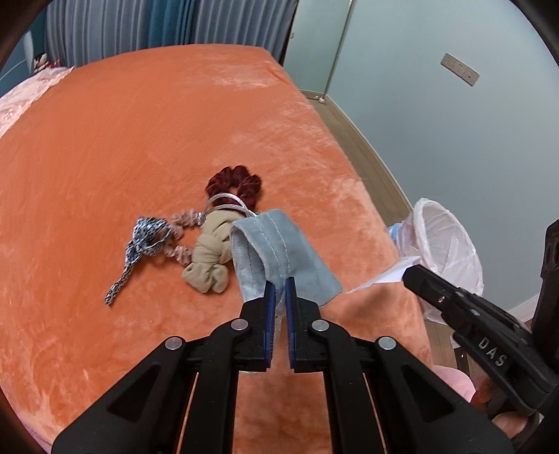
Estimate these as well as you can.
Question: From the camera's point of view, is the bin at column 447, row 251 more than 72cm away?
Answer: no

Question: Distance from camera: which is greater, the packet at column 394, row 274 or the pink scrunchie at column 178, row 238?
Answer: the pink scrunchie

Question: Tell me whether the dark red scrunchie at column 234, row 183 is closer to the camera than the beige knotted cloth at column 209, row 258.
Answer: no

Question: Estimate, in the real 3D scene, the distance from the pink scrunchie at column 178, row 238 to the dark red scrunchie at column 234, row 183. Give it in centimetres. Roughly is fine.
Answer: 11cm

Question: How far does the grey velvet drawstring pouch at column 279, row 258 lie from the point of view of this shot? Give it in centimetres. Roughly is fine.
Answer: 12cm

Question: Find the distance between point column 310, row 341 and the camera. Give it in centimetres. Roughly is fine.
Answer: 7cm

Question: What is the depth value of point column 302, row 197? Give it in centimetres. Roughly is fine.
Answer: 34cm

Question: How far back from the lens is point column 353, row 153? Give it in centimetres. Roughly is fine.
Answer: 138cm

